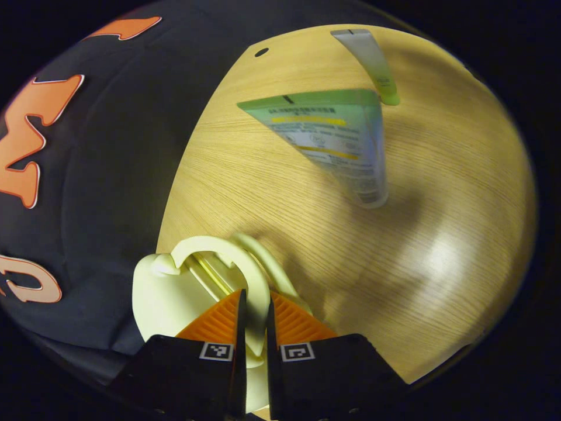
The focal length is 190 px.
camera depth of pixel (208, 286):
17cm
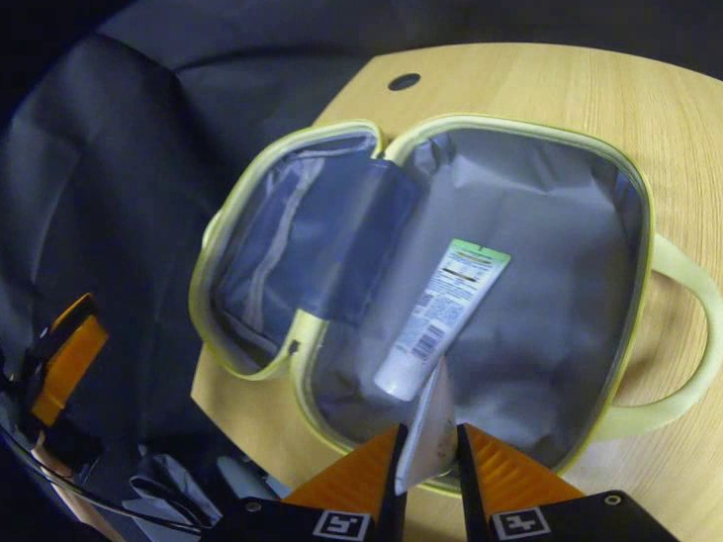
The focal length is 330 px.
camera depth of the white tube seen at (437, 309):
26cm
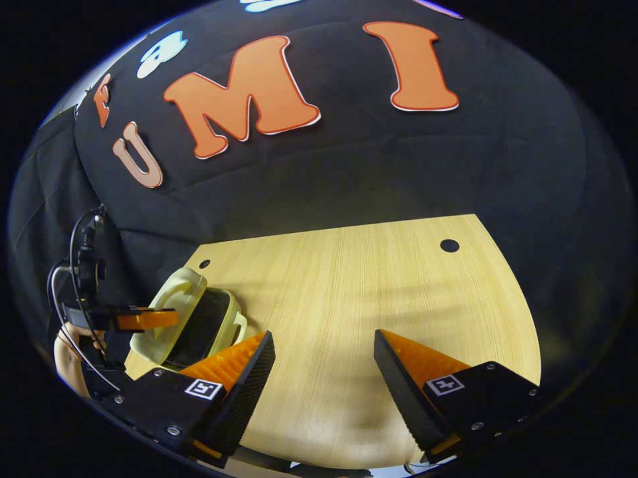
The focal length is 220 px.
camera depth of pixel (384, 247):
57cm
